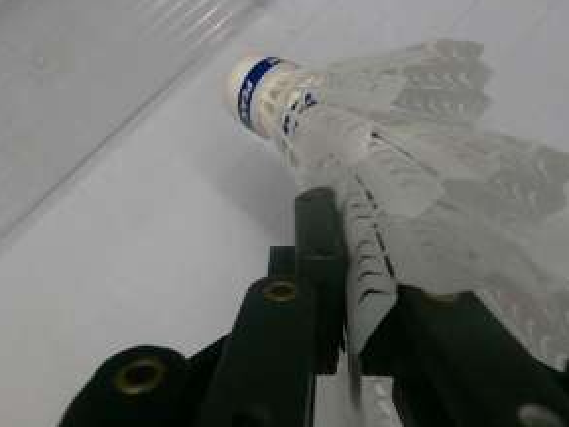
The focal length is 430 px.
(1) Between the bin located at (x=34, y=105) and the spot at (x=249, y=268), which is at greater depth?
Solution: The bin located at (x=34, y=105)
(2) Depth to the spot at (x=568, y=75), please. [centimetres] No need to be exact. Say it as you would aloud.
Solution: Seventeen centimetres
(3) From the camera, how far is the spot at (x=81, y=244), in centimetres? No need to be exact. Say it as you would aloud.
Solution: Nineteen centimetres
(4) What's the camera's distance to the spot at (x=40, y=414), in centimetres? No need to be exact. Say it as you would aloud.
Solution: Sixteen centimetres
